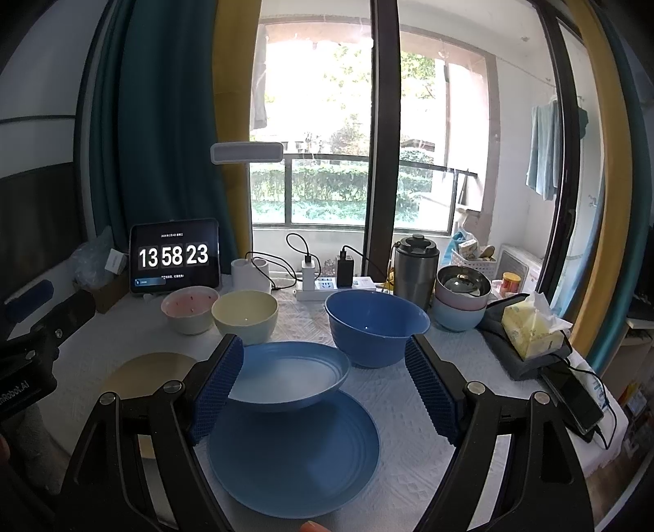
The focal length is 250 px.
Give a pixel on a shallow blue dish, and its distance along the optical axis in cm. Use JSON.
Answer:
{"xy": [286, 375], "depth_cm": 35.8}

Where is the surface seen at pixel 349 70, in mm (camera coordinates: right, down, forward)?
(142, -1083, 1072)

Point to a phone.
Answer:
[572, 395]

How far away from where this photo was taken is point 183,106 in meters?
0.449

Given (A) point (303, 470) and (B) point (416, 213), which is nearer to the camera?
(A) point (303, 470)

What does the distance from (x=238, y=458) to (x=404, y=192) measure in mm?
2270

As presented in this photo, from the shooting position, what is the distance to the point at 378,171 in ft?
2.141

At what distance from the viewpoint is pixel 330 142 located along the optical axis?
1319 mm

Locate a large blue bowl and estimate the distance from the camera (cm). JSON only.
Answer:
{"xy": [376, 323], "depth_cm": 44.2}

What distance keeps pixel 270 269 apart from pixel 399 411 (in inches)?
19.07

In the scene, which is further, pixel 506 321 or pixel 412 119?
pixel 412 119

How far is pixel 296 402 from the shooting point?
229mm

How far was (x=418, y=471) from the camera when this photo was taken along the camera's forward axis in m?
0.201

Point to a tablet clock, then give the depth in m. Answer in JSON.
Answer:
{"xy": [174, 256], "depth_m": 0.543}

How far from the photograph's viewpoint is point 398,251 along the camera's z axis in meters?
0.459

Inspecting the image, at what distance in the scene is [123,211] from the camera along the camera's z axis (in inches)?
22.16

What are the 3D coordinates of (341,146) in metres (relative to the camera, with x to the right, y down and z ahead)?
(0.104, -0.695, 1.339)

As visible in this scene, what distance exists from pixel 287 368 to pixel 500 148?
2486 millimetres

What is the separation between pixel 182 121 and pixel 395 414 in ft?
2.390

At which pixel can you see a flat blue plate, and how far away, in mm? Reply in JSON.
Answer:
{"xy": [294, 454], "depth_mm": 228}

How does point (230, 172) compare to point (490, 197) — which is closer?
point (230, 172)

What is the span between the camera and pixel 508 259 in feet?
6.312

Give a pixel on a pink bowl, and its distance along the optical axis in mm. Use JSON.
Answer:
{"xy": [188, 307], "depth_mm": 471}
